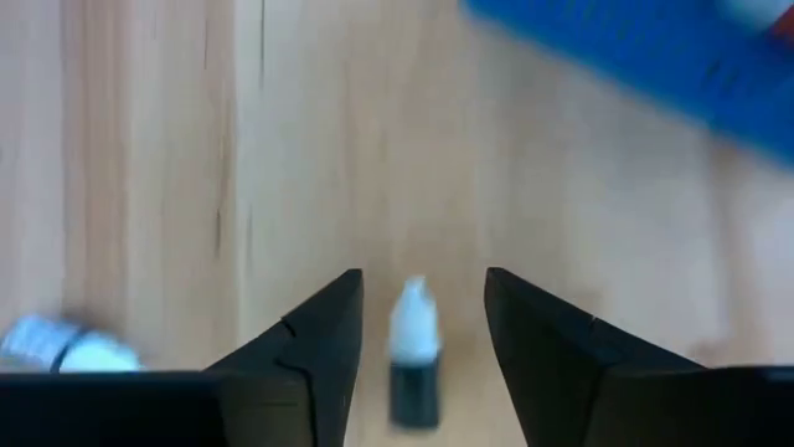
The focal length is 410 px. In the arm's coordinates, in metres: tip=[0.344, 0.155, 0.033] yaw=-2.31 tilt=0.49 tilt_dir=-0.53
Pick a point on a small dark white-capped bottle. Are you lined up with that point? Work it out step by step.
Small dark white-capped bottle: at (414, 340)
Where the gripper would land: (435, 283)
Gap right in the picture ≈ -0.006 m
Gap up in the picture ≈ -0.018 m
Picture right, in the arm's axes = (cos(yaw), sin(yaw)) = (cos(-2.31), sin(-2.31)) = (-0.674, -0.739)
Picture up, in the arm's axes = (-sin(yaw), cos(yaw)) = (0.739, -0.674)
Move = gap right × picture right + gap up × picture up = -0.006 × (-0.674, -0.739) + (-0.018) × (0.739, -0.674) = (-0.009, 0.017) m
Goal = tip + move = (0.344, 0.155) + (-0.009, 0.017) = (0.335, 0.172) m
Distance to move = √((-0.009)² + 0.017²) = 0.019 m
Lined up (within 0.02 m)? 0.019 < 0.02, so yes
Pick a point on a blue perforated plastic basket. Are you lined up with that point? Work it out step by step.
Blue perforated plastic basket: at (715, 68)
Where the gripper would land: (435, 283)
Gap right in the picture ≈ 0.106 m
Gap up in the picture ≈ 0.080 m
Picture right, in the arm's axes = (cos(yaw), sin(yaw)) = (cos(-2.31), sin(-2.31)) = (-0.674, -0.739)
Picture up, in the arm's axes = (-sin(yaw), cos(yaw)) = (0.739, -0.674)
Move = gap right × picture right + gap up × picture up = 0.106 × (-0.674, -0.739) + 0.080 × (0.739, -0.674) = (-0.012, -0.132) m
Goal = tip + move = (0.344, 0.155) + (-0.012, -0.132) = (0.332, 0.023) m
Distance to move = √((-0.012)² + (-0.132)²) = 0.133 m
Lined up (within 0.02 m)? 0.133 ≥ 0.02, so no
